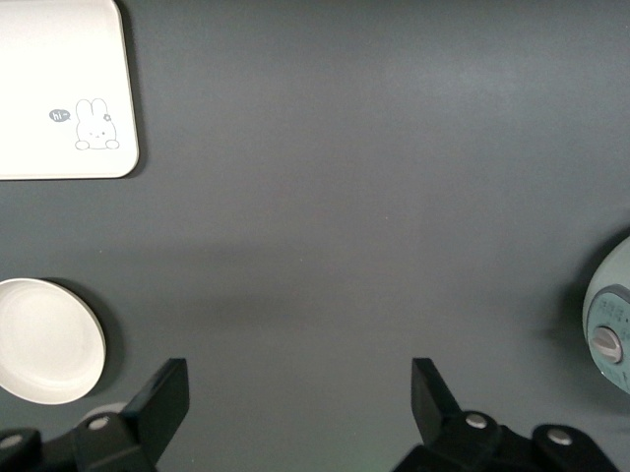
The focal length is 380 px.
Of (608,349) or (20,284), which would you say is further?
(20,284)

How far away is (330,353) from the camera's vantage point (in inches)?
21.48

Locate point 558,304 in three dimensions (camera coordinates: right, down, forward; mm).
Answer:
(323, 90, 506)

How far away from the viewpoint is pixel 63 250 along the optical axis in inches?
21.06

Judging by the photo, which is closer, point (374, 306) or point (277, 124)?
point (277, 124)

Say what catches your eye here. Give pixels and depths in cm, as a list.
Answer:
- plate (45, 339): 56.6 cm
- tray (63, 88): 47.7 cm

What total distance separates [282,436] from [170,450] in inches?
7.34

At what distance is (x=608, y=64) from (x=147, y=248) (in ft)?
2.018

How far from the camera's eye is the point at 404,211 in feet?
1.606

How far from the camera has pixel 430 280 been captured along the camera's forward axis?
20.06 inches

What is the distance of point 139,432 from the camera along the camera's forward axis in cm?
11.5

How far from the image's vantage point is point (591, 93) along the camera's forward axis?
44.1 cm

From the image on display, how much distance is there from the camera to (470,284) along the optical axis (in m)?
0.507

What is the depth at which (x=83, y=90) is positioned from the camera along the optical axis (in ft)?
1.564

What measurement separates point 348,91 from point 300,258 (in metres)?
0.220

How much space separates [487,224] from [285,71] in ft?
1.040

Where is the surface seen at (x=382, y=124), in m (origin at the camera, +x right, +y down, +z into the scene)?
(0.079, -0.138, 0.465)

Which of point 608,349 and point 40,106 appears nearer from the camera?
point 608,349
